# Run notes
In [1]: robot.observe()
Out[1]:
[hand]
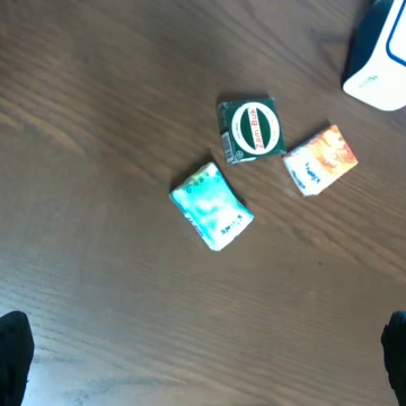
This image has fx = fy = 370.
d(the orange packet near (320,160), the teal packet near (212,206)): 14.4 centimeters
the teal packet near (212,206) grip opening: 5.2 centimeters
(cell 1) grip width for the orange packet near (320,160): 5.5 centimeters
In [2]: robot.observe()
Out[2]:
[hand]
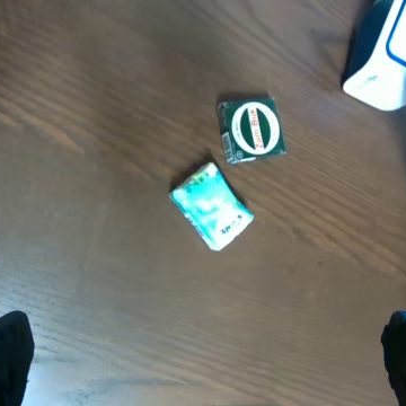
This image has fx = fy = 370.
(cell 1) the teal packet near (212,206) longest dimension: 7.7 centimeters
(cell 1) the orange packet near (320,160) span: 7.9 centimeters
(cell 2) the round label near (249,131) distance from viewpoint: 39.0 centimeters
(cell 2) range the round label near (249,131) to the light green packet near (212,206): 9.3 centimeters
